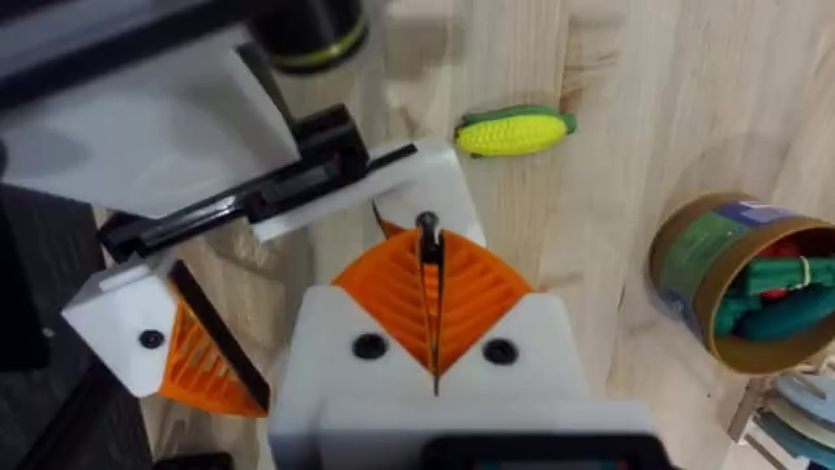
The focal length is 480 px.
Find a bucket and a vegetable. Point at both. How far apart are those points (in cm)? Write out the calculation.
Bucket: at (711, 280), depth ≈ 37.2 cm
Vegetable: at (512, 131), depth ≈ 35.8 cm
Offset across the image ≈ 19.5 cm
Depth offset = 37.2 - 35.8 = 1.4 cm
Straight-line distance = sqrt(offset across the image^2 + depth offset^2) = sqrt(19.5^2 + 1.4^2) = 19.6 cm
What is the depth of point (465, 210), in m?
0.213
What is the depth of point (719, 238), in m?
0.387
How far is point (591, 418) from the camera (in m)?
0.105
